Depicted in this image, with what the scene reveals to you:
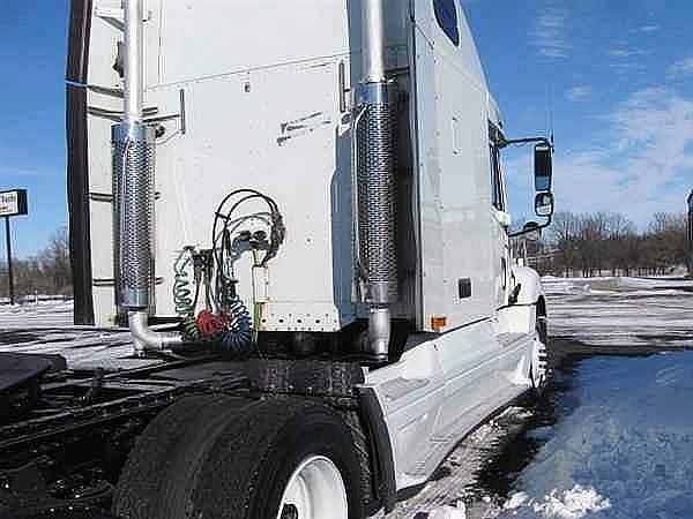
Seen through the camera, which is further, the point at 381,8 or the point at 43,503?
the point at 381,8

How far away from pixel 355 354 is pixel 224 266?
3.53 feet

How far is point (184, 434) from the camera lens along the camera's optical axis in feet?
10.1

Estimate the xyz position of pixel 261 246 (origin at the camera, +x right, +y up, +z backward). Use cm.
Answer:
(-57, 9, -464)

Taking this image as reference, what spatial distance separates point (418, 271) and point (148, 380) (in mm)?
1737

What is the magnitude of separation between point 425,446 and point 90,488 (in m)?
2.27

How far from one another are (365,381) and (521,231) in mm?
4641

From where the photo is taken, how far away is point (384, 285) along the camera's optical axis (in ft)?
13.1

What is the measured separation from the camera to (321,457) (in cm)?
332

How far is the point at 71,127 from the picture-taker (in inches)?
197

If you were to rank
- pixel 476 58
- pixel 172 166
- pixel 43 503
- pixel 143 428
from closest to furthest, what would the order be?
1. pixel 43 503
2. pixel 143 428
3. pixel 172 166
4. pixel 476 58

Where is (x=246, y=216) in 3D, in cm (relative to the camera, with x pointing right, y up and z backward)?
(-68, 30, -470)

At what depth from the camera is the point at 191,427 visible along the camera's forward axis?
10.2ft

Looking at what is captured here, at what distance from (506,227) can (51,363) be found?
5.13 metres

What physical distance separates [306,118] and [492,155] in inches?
118

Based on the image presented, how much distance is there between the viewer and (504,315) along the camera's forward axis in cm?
728

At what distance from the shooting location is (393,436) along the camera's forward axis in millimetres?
4020

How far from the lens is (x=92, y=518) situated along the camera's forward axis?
8.73 feet

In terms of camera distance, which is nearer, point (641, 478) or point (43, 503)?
point (43, 503)

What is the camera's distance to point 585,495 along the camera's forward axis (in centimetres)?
448

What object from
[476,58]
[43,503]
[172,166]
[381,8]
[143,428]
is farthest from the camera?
[476,58]

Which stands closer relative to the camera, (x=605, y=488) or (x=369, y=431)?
(x=369, y=431)

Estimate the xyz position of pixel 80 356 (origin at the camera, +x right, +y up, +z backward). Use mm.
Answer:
(-4924, -1805, -12719)
